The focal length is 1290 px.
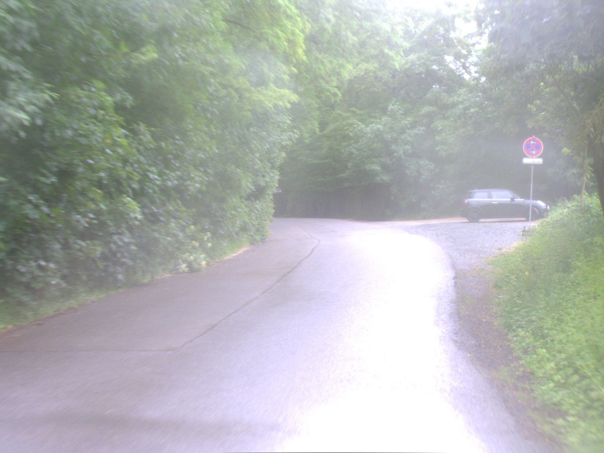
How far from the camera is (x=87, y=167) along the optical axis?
1722 centimetres

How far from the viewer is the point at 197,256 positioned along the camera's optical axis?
88.0 ft

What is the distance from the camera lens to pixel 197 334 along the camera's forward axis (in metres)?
15.6

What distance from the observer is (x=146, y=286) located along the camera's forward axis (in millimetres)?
23335

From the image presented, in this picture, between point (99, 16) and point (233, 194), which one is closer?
point (99, 16)

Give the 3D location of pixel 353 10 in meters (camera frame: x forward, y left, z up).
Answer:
(37.53, -1.50, 6.24)

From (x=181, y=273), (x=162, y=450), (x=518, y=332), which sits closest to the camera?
(x=162, y=450)

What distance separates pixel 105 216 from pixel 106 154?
2466mm

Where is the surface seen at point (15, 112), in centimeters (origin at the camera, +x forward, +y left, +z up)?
(1329, 294, 116)

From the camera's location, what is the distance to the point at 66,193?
1776 cm

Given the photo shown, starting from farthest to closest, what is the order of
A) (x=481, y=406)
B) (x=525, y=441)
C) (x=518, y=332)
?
(x=518, y=332) > (x=481, y=406) > (x=525, y=441)

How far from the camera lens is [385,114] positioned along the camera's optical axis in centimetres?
7213

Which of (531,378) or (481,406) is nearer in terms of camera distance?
(481,406)

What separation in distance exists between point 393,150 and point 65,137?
5399cm

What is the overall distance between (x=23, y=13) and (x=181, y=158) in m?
10.7

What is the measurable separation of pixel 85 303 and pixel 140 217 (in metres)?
1.66

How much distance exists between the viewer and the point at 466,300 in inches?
800

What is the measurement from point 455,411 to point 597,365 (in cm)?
206

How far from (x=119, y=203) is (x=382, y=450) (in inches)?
469

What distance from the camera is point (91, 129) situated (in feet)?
51.5

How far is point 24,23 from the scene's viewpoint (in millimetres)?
12738

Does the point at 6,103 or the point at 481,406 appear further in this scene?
the point at 6,103

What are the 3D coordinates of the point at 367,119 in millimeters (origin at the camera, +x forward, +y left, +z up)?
(71242, -3580, 5872)
